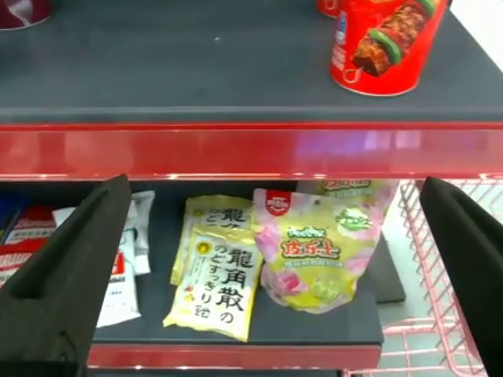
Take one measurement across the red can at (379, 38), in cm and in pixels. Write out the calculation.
Physical size: about 6.1 cm
Endpoints: (335, 32), (430, 47)
Size in pixels = sqrt((430 - 335)^2 + (47 - 32)^2) = 96 px
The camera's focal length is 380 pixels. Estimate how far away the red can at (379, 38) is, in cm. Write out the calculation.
Distance = focal length * physical size / size in pixels = 380 * 6.1 / 96 = 24.1 cm
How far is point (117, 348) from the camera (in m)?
0.583
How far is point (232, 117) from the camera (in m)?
0.257
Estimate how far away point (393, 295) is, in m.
1.123
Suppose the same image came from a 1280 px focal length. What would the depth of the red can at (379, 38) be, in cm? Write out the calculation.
Distance = focal length * physical size / size in pixels = 1280 * 6.1 / 96 = 81.3 cm
